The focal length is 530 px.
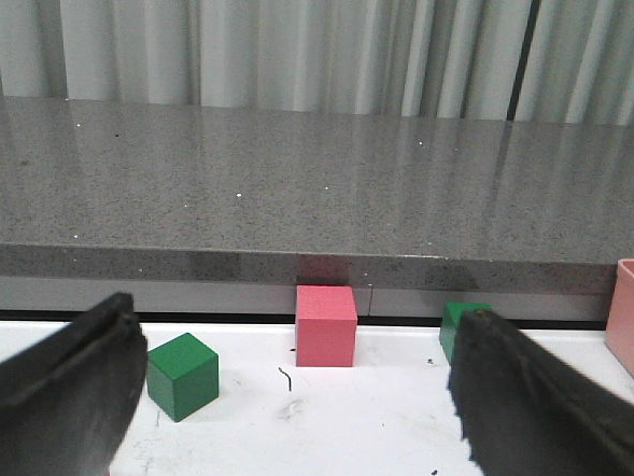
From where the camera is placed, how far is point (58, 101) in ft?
3.512

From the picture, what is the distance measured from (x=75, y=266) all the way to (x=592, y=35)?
108.2cm

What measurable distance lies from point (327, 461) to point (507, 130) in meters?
0.841

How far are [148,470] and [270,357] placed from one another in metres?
0.166

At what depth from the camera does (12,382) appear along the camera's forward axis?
7.1cm

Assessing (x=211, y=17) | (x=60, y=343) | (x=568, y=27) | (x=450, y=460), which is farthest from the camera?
(x=568, y=27)

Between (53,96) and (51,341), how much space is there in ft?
3.974

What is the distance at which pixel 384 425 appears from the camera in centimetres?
48.7

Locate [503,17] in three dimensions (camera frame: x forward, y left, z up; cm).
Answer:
(108.0, -38.2, 45.2)

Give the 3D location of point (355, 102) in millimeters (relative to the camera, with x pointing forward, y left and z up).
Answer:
(1143, -85, 295)

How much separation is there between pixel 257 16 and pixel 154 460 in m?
0.898

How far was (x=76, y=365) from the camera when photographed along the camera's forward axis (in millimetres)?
80

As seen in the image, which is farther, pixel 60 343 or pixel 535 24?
pixel 535 24

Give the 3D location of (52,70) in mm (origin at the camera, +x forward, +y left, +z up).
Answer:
(1101, 558, 353)

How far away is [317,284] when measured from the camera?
1.929 feet

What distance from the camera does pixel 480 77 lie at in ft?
3.775

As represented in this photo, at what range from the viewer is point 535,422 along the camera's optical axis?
84 mm

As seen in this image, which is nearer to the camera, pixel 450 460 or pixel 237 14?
pixel 450 460

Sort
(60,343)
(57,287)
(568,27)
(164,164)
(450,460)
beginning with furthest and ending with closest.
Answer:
(568,27), (164,164), (57,287), (450,460), (60,343)

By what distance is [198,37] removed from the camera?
1091 mm

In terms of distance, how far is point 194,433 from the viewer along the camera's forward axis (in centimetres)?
46.6

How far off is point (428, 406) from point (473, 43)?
0.859 meters
